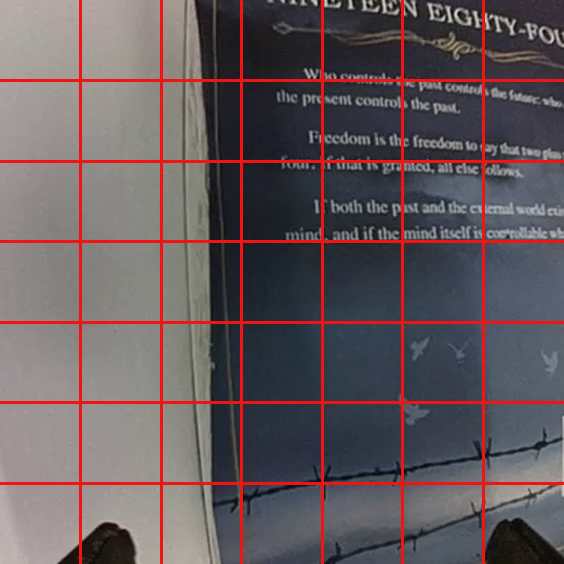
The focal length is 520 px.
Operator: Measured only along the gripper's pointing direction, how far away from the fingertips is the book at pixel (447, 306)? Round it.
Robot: around 0.05 m
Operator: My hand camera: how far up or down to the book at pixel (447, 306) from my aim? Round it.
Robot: up: 0.03 m
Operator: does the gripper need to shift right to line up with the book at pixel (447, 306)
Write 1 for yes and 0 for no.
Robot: 1
